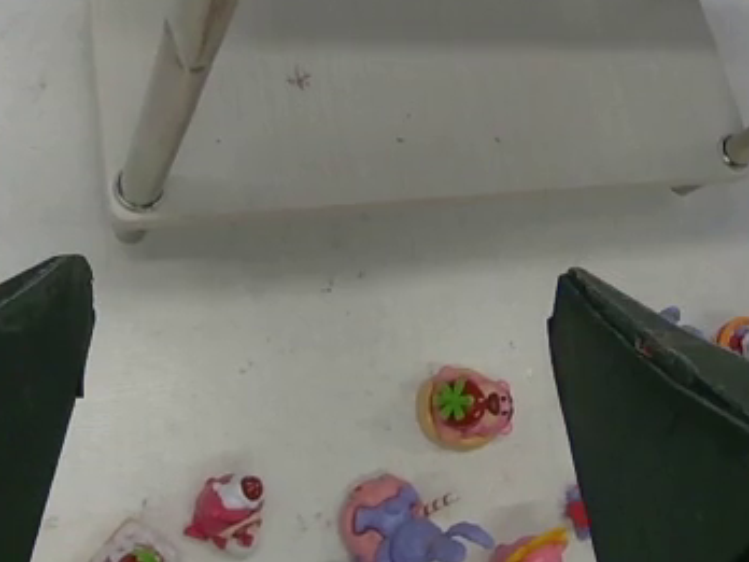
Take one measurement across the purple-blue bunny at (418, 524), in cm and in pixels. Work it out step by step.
Real size ≈ 4.7 cm
Edge pixels: (402, 490), (435, 560)
Apparent size = sqrt((435 - 402)^2 + (560 - 490)^2) = 77 px
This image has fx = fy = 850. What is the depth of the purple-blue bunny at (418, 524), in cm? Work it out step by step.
Depth = focal length * real size / apparent size = 850 * 4.7 / 77 = 51.9 cm
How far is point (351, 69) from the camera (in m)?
0.571
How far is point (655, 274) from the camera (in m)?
0.676
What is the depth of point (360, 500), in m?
0.519
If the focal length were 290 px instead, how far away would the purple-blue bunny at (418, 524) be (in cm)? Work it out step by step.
Depth = focal length * real size / apparent size = 290 * 4.7 / 77 = 17.7 cm
